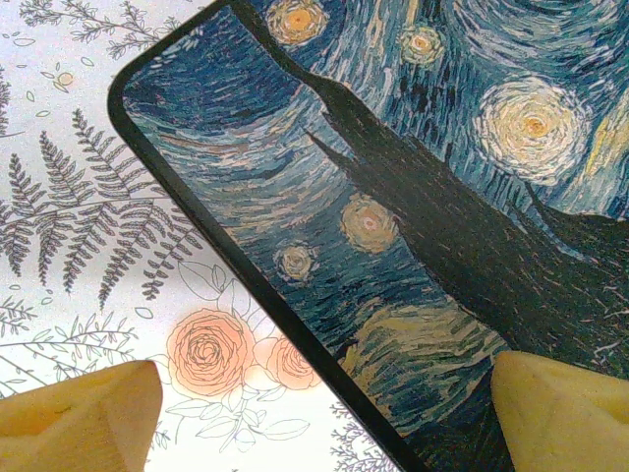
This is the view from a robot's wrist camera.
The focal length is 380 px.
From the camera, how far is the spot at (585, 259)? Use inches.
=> 4.0 in.
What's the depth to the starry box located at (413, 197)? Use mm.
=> 105 mm.
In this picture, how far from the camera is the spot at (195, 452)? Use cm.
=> 16.8 cm.
